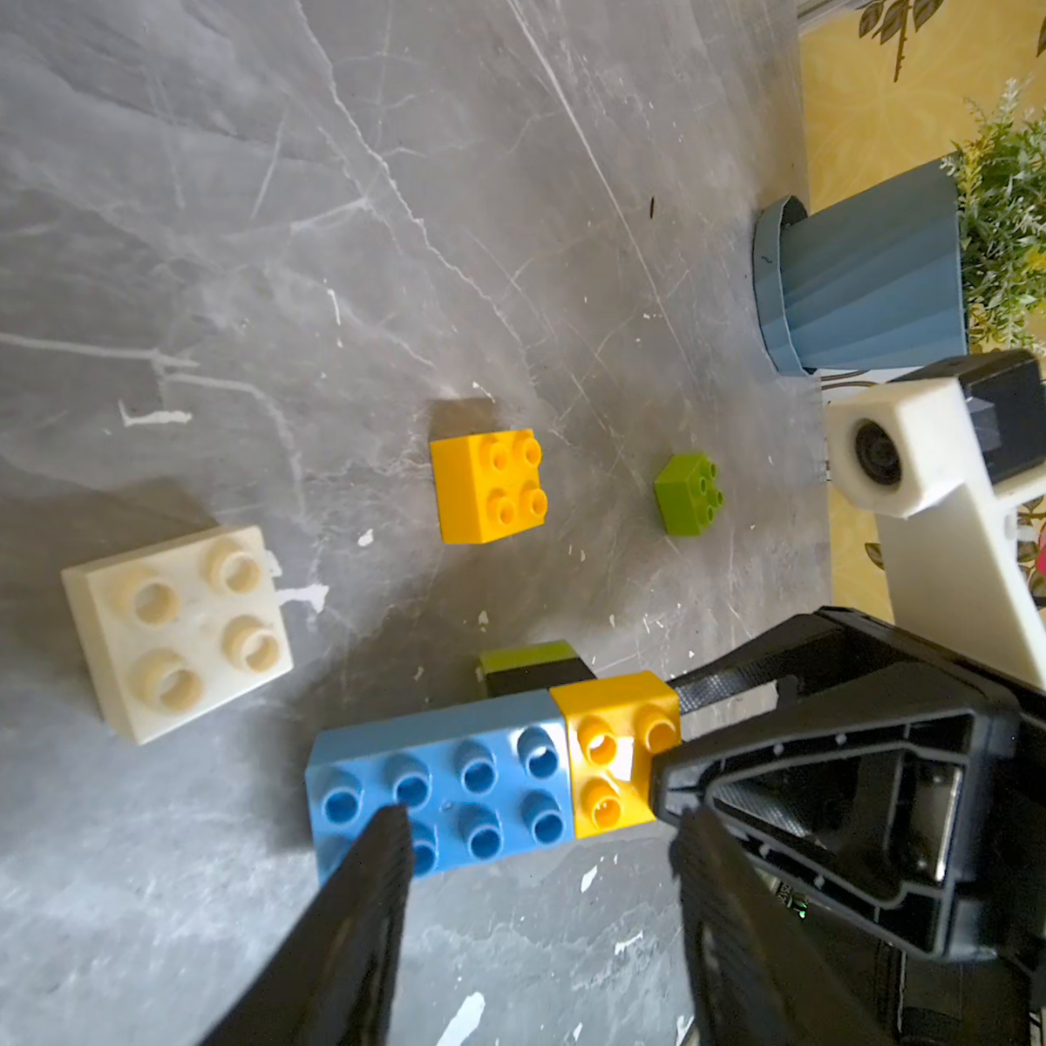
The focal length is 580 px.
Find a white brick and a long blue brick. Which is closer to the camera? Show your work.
White brick: at (177, 635), depth ≈ 11.2 cm
Long blue brick: at (446, 787), depth ≈ 13.5 cm
Depths: 11.2 < 13.5
Closer: white brick
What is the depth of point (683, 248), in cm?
34.7
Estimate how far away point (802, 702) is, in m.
0.165
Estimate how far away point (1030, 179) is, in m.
0.358
